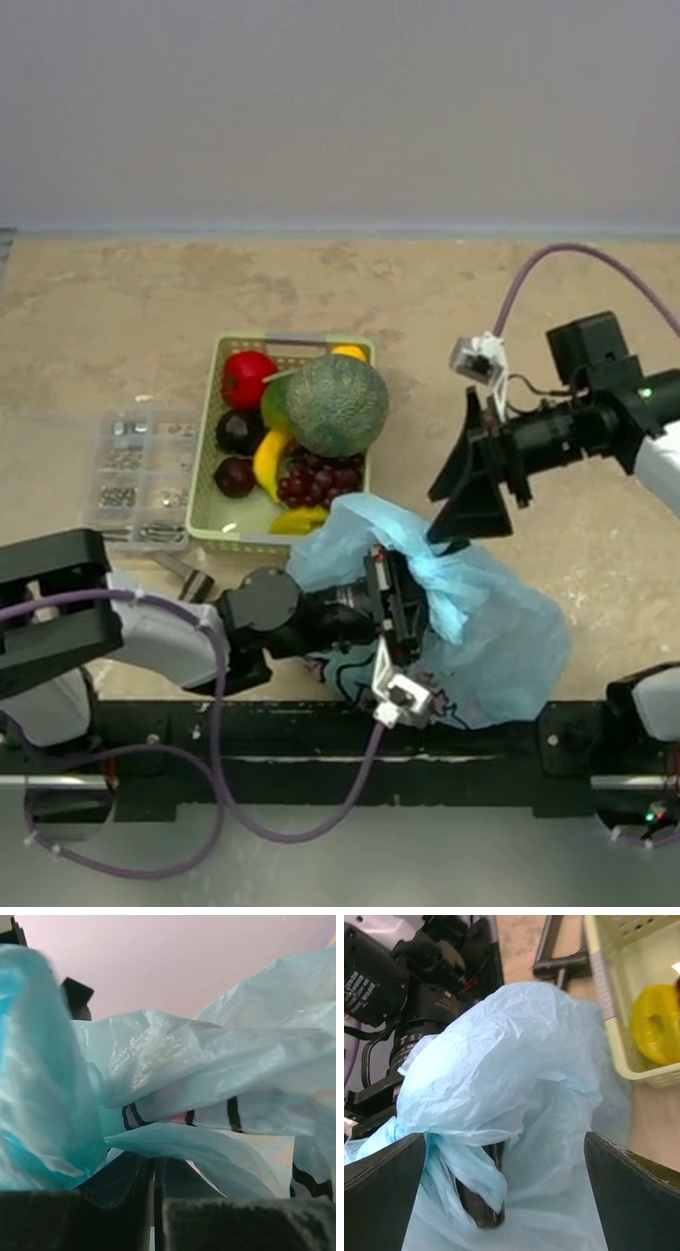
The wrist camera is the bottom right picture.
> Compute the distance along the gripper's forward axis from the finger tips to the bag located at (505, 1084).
0.03 m more.
